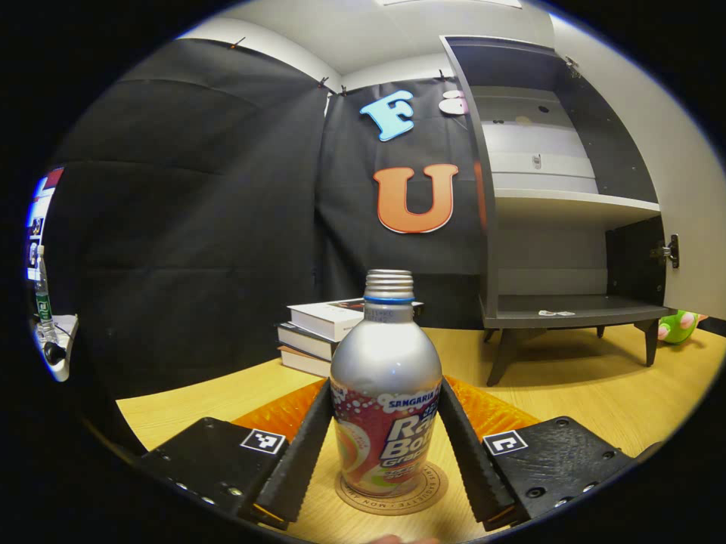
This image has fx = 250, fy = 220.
(1) In this picture, how far from the camera is the bottle seen at (386, 393)?
1: 4 centimeters
2: 9 centimeters
Solution: 2
(2) Can you tell me which is farther away, the surface at (524, 118) or the surface at (339, 226)?
1: the surface at (524, 118)
2: the surface at (339, 226)
Solution: 2
(3) I'm checking: the surface at (272, 236) further than 53 centimeters from the camera?
1: No
2: Yes
Solution: 2
(4) From the camera's point of view, how much farther is the surface at (424, 119) than the surface at (328, 329)?
1: 43 centimeters
2: 19 centimeters
Solution: 1
(5) Tell me the distance from the viewpoint to the surface at (221, 165).
1: 136 centimeters
2: 67 centimeters
Solution: 2
(6) The surface at (464, 279) closer than 27 centimeters to the lens?
1: No
2: Yes
Solution: 1
